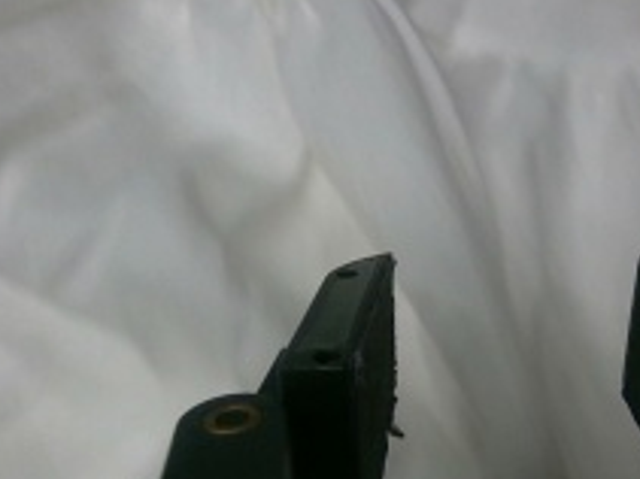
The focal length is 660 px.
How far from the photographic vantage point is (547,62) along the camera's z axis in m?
0.20

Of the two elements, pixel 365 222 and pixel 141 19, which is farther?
pixel 141 19

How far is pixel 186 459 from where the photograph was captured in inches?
2.62

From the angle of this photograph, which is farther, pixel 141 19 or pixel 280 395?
pixel 141 19

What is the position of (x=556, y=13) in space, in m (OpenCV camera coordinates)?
(0.080, -0.076, 0.216)

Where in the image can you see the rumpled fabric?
[110, 222]

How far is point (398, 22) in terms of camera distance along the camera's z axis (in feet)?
0.73

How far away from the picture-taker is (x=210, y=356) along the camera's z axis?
17.5 centimetres

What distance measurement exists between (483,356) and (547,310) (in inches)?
0.78

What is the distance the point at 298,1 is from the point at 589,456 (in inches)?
7.06

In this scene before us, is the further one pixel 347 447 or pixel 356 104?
pixel 356 104

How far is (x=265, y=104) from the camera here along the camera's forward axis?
21.9 centimetres

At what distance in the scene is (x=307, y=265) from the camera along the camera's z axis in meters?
0.18

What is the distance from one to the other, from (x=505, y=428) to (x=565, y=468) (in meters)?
0.01

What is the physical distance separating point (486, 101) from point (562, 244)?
0.06m

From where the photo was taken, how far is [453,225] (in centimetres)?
16.7

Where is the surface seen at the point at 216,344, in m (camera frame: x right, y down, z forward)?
(-0.026, 0.027, 0.176)

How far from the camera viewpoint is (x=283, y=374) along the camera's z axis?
74 millimetres
